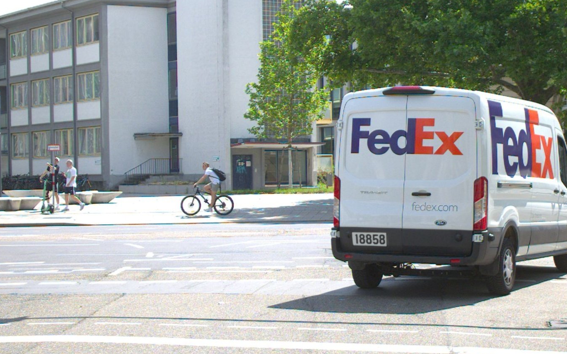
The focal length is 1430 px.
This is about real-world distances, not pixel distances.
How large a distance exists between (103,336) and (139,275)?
751 centimetres

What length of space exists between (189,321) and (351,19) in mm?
36972

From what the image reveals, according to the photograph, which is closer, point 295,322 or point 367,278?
point 295,322

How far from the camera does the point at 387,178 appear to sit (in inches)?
672

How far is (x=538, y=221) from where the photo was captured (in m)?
18.4

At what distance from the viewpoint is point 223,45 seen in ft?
260

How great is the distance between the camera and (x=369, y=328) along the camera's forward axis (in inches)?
563

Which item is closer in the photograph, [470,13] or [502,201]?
[502,201]

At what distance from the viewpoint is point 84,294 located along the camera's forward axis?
18.5m

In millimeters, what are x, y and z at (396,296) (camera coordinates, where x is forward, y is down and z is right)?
(17371, 1448, 1369)

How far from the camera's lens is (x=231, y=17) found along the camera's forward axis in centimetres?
7843

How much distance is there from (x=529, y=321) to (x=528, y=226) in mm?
2939

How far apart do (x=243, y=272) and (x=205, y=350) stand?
883 centimetres

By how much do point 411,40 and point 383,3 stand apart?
2.62 m

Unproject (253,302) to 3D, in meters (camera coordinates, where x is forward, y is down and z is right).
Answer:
(16.98, 1.48, -0.36)

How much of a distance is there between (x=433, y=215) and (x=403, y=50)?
3324 cm

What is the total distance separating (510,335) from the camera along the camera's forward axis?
13791 mm

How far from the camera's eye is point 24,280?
2047 centimetres

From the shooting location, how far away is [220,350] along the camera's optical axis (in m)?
12.4

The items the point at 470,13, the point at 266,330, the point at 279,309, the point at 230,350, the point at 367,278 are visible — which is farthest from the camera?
the point at 470,13

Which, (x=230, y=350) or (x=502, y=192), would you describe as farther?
(x=502, y=192)

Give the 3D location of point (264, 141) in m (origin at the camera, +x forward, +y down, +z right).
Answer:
(77.18, -1.88, -1.03)

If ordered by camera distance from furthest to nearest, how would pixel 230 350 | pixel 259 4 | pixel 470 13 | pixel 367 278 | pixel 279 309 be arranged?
pixel 259 4 → pixel 470 13 → pixel 367 278 → pixel 279 309 → pixel 230 350
